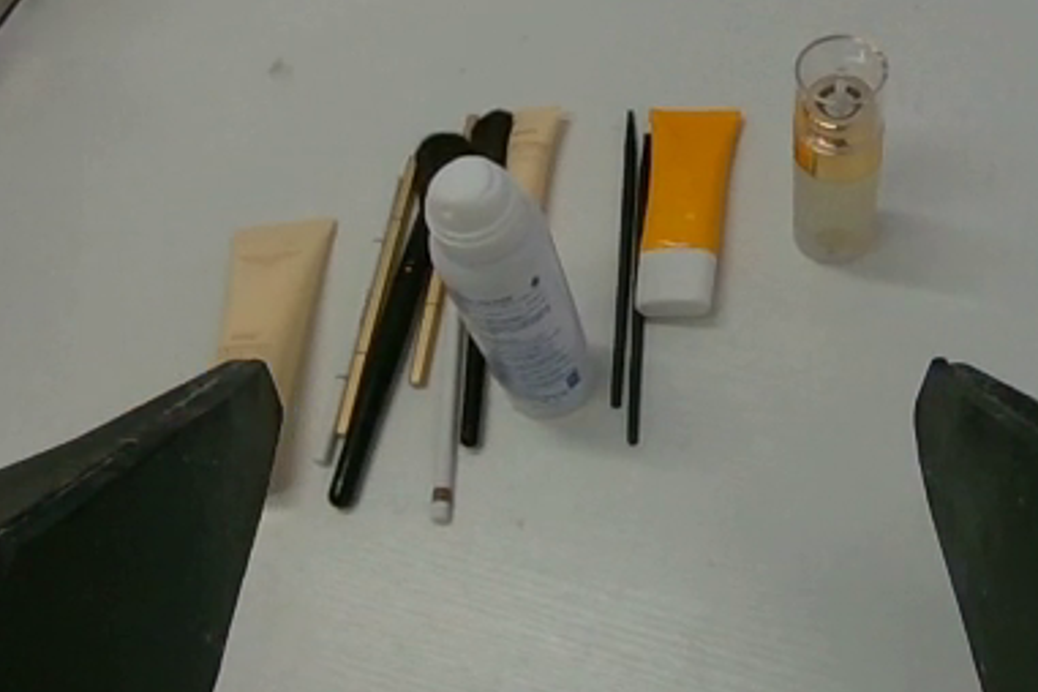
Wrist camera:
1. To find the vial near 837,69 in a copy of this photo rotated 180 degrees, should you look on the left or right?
left
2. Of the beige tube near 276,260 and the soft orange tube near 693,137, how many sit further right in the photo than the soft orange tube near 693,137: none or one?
none
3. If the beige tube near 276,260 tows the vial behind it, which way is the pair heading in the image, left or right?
left
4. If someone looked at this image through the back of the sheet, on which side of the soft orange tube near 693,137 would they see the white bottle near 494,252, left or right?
right
